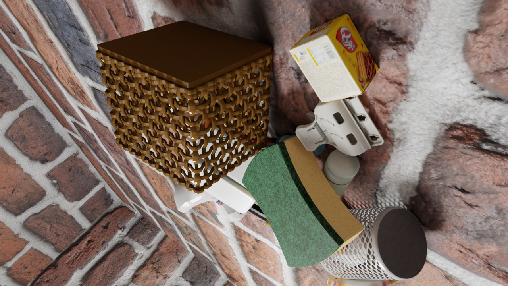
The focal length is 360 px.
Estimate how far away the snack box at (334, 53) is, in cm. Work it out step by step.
Edge pixels: (317, 26), (356, 96)
True size across the line of sight: about 12.2 cm
Size in pixels = sqrt((356 - 317)^2 + (96 - 26)^2) = 80 px
Depth = focal length * true size / size in pixels = 360 * 12.2 / 80 = 54.9 cm
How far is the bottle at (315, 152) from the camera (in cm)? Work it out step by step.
Edge pixels: (280, 137), (323, 151)
True size across the line of sight: about 10.0 cm
Size in pixels = sqrt((323 - 280)^2 + (151 - 137)^2) = 45 px
Depth = focal length * true size / size in pixels = 360 * 10.0 / 45 = 80.0 cm
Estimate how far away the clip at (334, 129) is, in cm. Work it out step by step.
Edge pixels: (296, 135), (381, 136)
True size across the line of sight: about 15.8 cm
Size in pixels = sqrt((381 - 296)^2 + (136 - 135)^2) = 85 px
Depth = focal length * true size / size in pixels = 360 * 15.8 / 85 = 66.9 cm
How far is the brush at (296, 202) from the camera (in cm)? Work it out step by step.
Edge pixels: (259, 151), (330, 255)
True size across the line of sight: about 26.5 cm
Size in pixels = sqrt((330 - 259)^2 + (255 - 151)^2) = 126 px
Depth = focal length * true size / size in pixels = 360 * 26.5 / 126 = 75.7 cm
